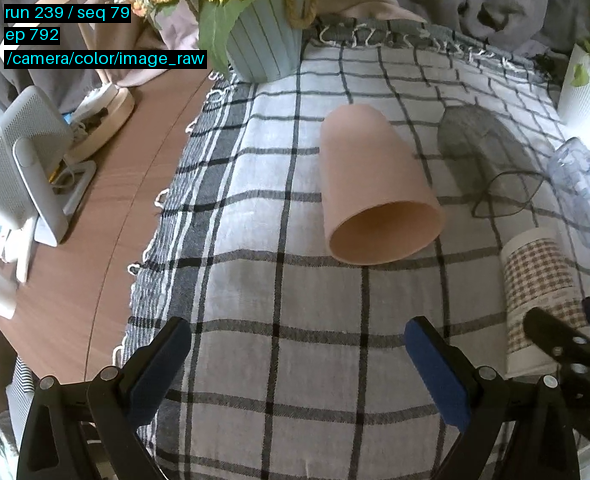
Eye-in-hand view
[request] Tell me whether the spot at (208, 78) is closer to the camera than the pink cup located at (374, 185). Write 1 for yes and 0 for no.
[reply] 0
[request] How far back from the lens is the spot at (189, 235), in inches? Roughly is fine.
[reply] 8
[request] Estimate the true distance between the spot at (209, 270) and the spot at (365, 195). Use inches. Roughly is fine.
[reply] 5
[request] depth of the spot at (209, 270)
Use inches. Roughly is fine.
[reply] 8
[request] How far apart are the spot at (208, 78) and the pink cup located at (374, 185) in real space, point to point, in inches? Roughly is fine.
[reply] 15
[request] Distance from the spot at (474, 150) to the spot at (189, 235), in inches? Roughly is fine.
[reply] 9
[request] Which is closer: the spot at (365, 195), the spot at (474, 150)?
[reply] spot at (365, 195)
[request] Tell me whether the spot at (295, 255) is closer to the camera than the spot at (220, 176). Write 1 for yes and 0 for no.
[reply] 1
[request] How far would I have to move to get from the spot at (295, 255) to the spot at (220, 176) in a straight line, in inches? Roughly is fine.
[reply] 4
